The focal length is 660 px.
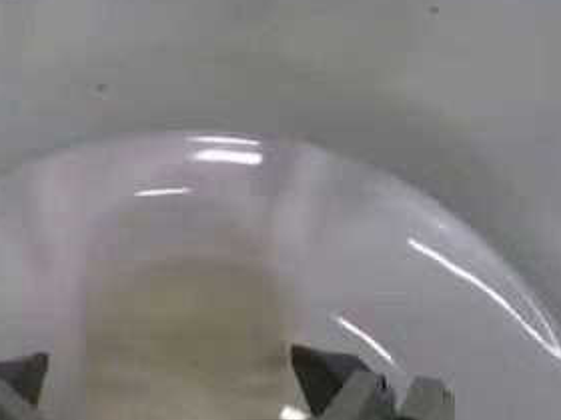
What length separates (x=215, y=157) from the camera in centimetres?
25.7

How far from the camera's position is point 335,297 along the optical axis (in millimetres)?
270

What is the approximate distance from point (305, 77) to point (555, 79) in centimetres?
11.4

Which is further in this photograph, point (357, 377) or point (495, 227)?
point (495, 227)

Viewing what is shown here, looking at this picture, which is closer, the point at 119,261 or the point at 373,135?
the point at 119,261

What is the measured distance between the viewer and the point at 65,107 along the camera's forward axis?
271 millimetres

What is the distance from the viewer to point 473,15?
1.050ft

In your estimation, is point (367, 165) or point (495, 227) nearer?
point (367, 165)

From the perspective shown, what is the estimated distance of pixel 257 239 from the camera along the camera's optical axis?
0.867 ft

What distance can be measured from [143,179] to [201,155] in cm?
2.4

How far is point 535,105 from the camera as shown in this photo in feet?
1.045

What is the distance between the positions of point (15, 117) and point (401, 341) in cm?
18.3

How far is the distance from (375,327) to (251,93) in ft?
0.363

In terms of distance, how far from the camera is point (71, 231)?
245 millimetres

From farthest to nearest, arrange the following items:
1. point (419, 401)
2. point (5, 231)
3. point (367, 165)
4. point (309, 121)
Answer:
point (309, 121), point (367, 165), point (5, 231), point (419, 401)

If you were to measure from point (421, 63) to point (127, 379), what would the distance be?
0.616 feet

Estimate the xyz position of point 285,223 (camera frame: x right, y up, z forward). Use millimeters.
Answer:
(1, -5, 265)

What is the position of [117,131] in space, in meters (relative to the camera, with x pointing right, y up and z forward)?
(-0.069, 0.034, 0.274)

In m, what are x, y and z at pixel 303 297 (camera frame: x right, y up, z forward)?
(0.008, -0.035, 0.268)

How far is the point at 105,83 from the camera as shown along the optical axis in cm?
27.7

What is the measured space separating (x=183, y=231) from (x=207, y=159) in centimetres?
3.0

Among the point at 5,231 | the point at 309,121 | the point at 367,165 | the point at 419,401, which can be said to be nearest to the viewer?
the point at 419,401

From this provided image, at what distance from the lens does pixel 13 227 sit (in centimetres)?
23.6
